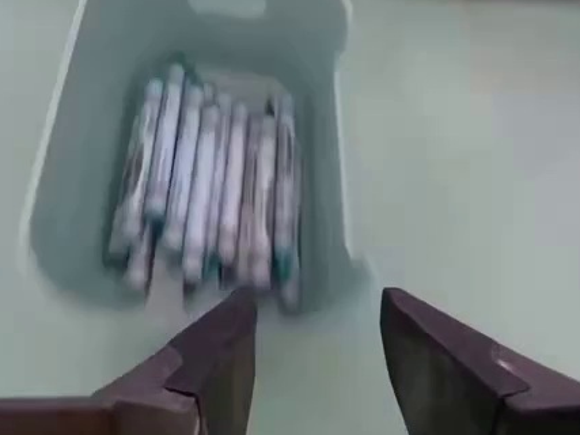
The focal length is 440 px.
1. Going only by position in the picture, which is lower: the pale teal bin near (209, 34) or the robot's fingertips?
the robot's fingertips
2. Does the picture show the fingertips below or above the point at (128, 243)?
below
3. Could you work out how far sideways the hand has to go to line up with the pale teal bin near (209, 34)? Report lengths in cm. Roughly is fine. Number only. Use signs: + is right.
-4
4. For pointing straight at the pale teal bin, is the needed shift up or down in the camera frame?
up
